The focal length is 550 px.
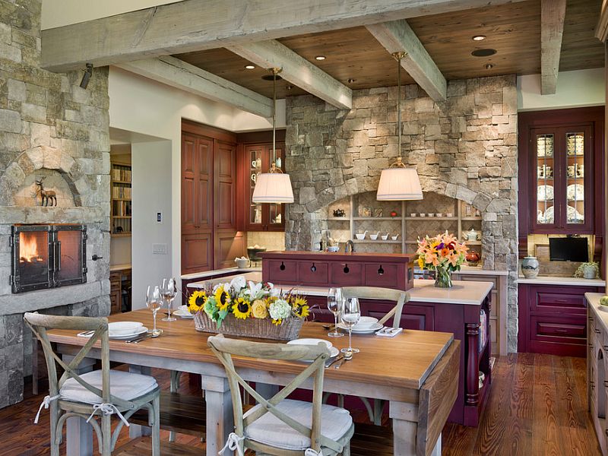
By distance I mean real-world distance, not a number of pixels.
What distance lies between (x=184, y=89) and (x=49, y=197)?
1736mm

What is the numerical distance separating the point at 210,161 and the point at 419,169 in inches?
104

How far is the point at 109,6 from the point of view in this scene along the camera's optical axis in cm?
406

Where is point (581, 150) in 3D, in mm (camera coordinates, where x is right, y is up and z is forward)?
(3093, 861, 6132)

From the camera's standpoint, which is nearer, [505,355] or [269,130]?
[505,355]

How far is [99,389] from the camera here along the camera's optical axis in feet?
8.74

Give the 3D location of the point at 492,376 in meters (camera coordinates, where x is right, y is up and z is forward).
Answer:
(1.77, -1.39, 5.14)

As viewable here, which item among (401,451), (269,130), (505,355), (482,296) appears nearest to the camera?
(401,451)

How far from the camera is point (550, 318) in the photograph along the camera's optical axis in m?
6.00

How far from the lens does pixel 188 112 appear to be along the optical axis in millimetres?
6488

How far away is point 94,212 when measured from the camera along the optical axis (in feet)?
16.3

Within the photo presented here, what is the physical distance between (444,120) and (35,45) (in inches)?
165

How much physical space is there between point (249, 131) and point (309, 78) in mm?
2169

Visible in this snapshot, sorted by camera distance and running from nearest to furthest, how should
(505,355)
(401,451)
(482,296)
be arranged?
(401,451) < (482,296) < (505,355)

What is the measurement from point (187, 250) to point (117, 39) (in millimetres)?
3043

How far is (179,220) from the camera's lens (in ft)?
20.8

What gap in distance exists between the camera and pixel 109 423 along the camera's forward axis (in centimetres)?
270

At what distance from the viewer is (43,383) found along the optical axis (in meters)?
4.66

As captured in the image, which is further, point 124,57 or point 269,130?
point 269,130

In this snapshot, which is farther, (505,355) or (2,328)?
(505,355)

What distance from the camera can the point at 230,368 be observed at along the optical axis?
2200mm

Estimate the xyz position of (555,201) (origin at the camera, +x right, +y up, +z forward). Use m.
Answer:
(2.85, 0.31, 6.21)

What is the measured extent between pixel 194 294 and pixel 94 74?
3059mm
